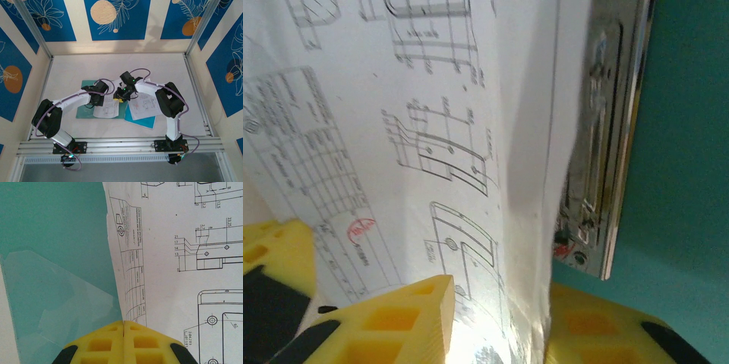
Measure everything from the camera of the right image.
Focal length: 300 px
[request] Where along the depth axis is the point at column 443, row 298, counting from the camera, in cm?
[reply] Roughly 7.4 cm from the viewpoint.
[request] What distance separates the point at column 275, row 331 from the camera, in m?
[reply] Maybe 0.139 m.
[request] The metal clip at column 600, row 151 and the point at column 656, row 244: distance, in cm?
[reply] The distance is about 3.4 cm.
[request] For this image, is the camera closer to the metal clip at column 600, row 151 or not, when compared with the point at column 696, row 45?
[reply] No
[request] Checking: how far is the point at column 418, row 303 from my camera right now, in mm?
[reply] The camera is 71 mm from the point at column 418, row 303.
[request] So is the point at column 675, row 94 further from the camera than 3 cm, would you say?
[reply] Yes
